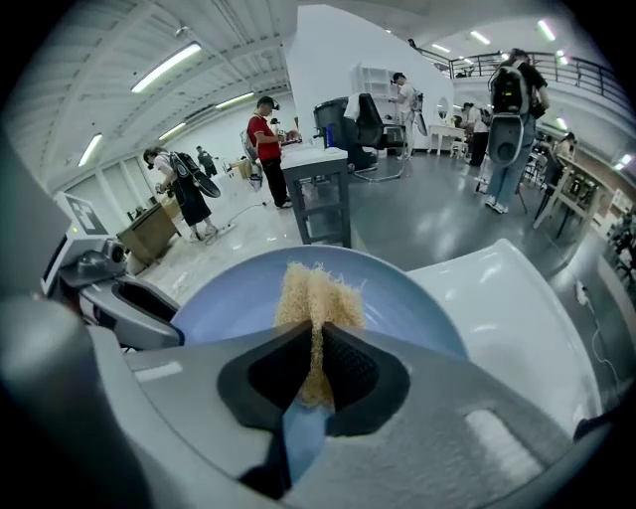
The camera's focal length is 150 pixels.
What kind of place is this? A large indoor workspace
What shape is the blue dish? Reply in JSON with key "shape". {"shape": "round"}
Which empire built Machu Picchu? The Inca Empire
Figure out whether the point at 270,300 or the sponge located at 319,293 is nearer the camera. sponge located at 319,293
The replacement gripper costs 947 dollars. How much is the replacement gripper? 947 dollars
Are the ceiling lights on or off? On
